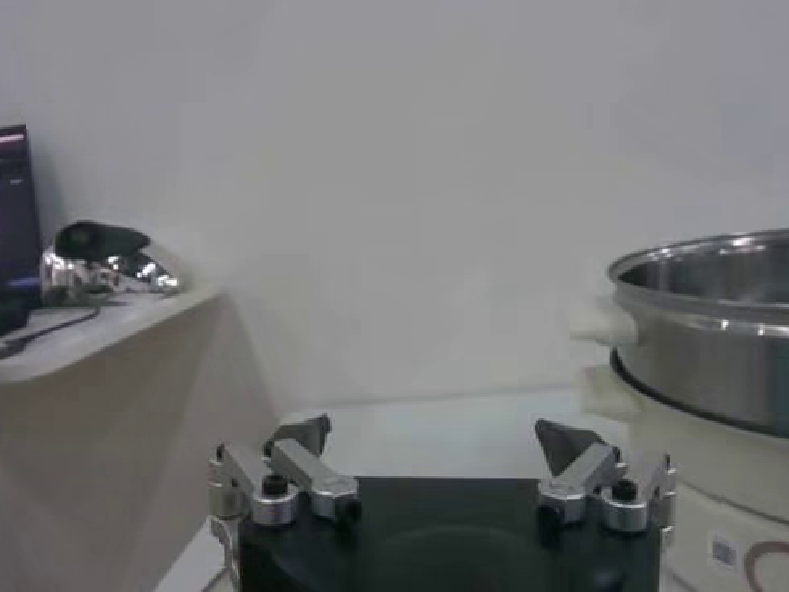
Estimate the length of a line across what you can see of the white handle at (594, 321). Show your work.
Actual size: about 4.5 cm
Edges: (570, 321), (635, 321)
Size in the image = 635 - 570 = 65 px
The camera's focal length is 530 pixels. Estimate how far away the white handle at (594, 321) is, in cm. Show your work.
Depth = focal length * actual size / size in the image = 530 * 4.5 / 65 = 36.7 cm
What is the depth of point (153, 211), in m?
0.775
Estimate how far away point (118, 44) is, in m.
0.739
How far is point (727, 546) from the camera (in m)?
0.335
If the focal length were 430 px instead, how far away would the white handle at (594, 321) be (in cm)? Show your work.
Depth = focal length * actual size / size in the image = 430 * 4.5 / 65 = 29.8 cm
